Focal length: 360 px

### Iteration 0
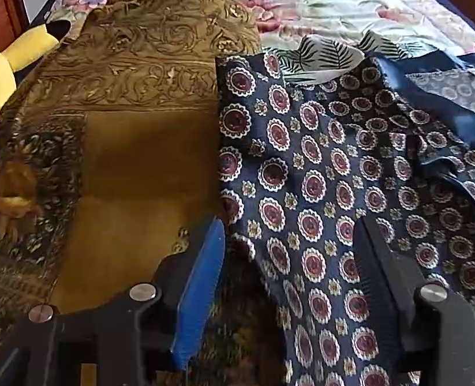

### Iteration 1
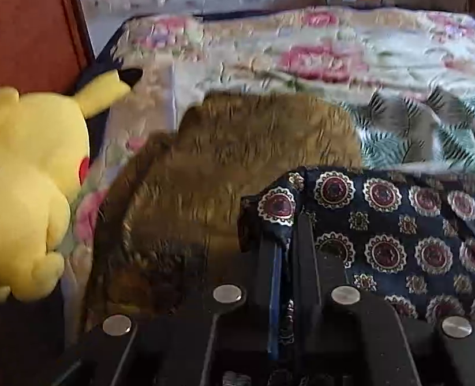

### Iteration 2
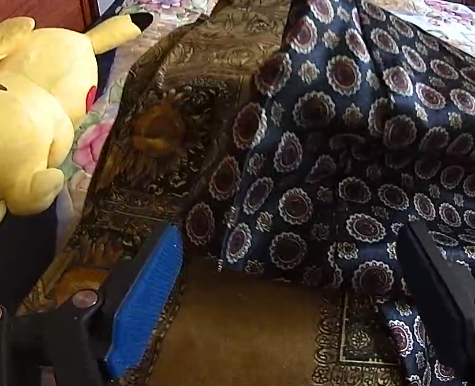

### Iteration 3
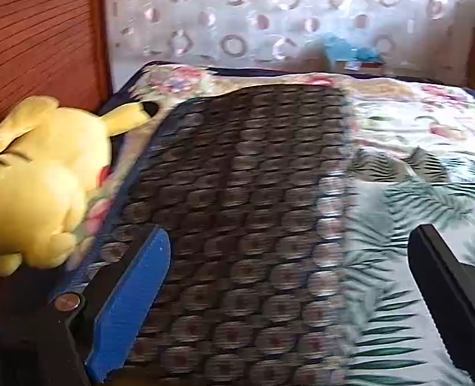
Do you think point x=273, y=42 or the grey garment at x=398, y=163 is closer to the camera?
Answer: The grey garment at x=398, y=163.
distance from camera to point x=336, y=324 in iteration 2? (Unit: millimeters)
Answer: About 121 millimetres.
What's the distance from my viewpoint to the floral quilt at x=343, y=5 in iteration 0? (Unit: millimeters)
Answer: About 948 millimetres.
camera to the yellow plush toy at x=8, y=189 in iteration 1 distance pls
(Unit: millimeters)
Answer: About 399 millimetres.
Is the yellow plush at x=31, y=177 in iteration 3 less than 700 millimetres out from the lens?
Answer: Yes.
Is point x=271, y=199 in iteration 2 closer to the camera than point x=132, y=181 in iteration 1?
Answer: Yes.
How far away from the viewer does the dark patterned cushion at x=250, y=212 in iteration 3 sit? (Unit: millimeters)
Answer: About 227 millimetres.
